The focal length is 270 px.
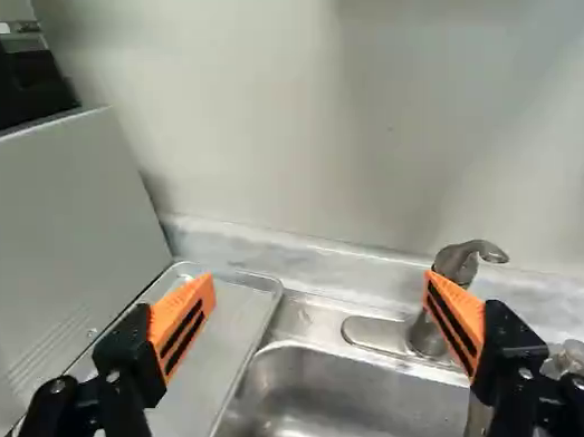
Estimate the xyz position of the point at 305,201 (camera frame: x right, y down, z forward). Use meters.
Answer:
(0.023, -0.028, 0.433)

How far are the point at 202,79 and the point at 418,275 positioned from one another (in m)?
0.437

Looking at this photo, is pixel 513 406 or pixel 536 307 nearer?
pixel 513 406

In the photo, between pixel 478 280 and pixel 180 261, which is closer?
pixel 478 280

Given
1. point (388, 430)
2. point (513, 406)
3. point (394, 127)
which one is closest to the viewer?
point (513, 406)

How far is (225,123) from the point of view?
0.402 m

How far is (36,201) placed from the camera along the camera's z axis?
0.990 feet

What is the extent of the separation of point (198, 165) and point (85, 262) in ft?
0.680

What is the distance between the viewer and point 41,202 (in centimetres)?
30.7

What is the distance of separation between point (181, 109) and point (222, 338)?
352 mm

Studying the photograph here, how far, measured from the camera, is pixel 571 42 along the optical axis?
0.225 meters

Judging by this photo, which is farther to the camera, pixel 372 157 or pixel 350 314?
pixel 350 314

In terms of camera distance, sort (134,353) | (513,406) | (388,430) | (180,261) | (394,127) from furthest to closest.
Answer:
1. (180,261)
2. (388,430)
3. (394,127)
4. (134,353)
5. (513,406)

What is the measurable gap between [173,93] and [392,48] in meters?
0.308

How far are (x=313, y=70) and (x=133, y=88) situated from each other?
0.282m

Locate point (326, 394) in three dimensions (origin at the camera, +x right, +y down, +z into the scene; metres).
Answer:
(0.056, 0.284, 0.419)

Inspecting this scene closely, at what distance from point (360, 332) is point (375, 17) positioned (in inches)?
16.24

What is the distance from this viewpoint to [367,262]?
432mm

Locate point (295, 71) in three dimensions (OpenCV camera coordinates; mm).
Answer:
(5, -183, 331)

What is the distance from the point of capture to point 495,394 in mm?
99

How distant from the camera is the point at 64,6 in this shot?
0.381m

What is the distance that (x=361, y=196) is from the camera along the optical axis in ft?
1.298

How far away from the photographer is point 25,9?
0.302 m
